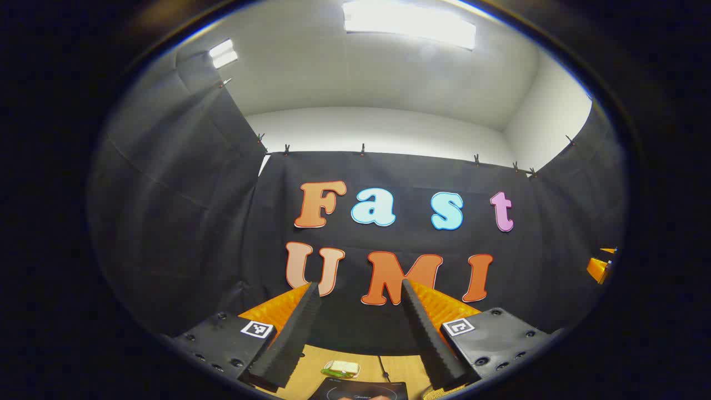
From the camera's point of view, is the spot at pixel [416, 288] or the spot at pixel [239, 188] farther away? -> The spot at pixel [239, 188].
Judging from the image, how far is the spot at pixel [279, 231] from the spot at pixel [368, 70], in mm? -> 1825mm.
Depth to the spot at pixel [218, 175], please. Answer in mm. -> 649mm.
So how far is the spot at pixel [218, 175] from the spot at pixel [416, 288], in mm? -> 917mm.
